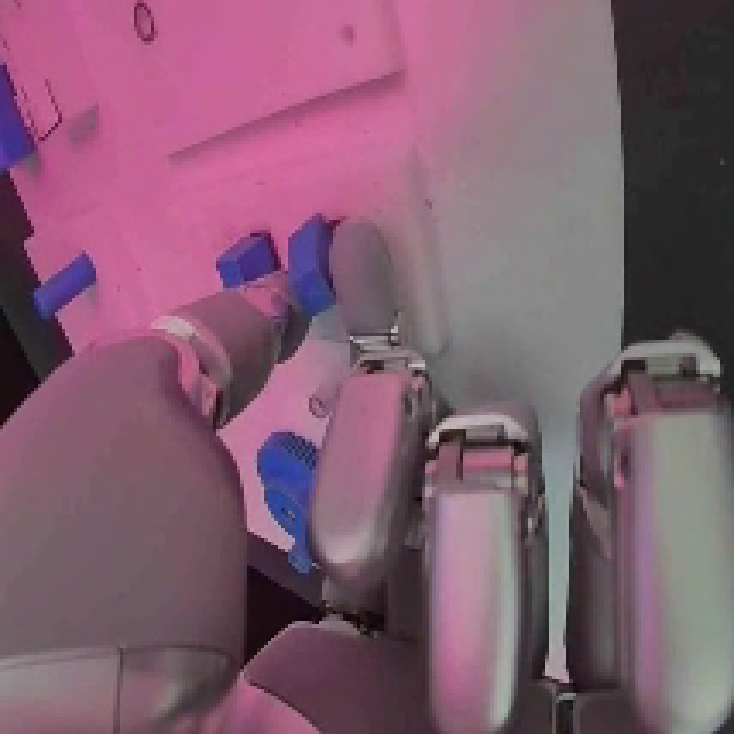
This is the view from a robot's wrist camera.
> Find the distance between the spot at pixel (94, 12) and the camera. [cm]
Roughly 14.8 cm from the viewpoint.
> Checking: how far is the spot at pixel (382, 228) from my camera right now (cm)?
I'd estimate 13.5 cm.
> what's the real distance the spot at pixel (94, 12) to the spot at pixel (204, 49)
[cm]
roughly 7.2 cm
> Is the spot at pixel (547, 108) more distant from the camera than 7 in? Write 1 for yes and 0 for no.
0
